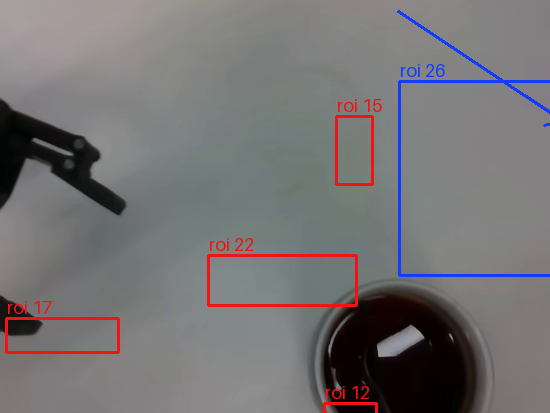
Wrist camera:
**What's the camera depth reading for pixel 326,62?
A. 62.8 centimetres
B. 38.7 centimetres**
B. 38.7 centimetres

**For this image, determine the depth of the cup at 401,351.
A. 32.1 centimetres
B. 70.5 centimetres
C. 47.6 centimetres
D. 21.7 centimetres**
A. 32.1 centimetres

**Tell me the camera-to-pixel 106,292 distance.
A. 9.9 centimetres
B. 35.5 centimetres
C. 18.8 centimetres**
B. 35.5 centimetres

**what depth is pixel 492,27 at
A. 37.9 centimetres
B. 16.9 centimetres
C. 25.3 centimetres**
A. 37.9 centimetres

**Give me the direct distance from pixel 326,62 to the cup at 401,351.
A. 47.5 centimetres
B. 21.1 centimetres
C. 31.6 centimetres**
B. 21.1 centimetres

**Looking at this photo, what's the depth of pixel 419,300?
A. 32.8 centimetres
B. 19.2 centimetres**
A. 32.8 centimetres

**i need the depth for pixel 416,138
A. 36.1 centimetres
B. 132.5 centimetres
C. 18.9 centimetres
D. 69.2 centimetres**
A. 36.1 centimetres

